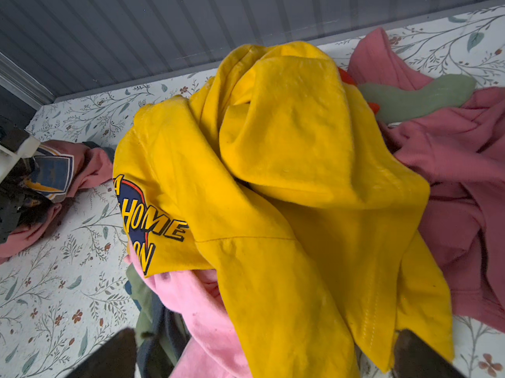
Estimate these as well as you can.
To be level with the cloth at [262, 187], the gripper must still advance 12 cm.
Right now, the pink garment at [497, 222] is 20 cm from the gripper tips.
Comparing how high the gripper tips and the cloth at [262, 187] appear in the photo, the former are lower.
